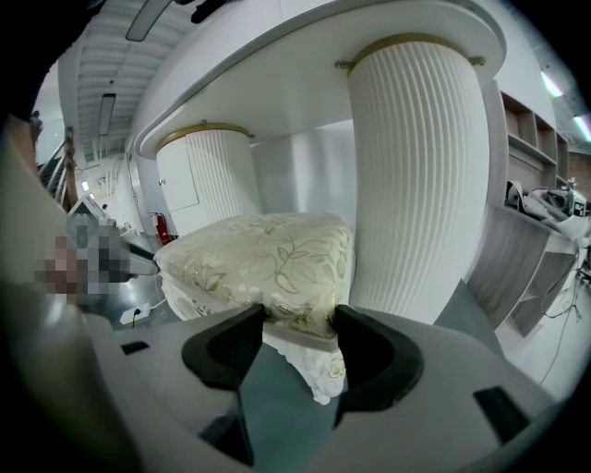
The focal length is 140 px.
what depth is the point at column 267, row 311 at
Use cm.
10.6
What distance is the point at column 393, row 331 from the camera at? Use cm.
6.0
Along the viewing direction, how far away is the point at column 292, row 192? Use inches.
27.9
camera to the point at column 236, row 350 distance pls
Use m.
0.071
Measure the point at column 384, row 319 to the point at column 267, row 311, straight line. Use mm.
87
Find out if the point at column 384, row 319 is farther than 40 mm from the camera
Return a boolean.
True
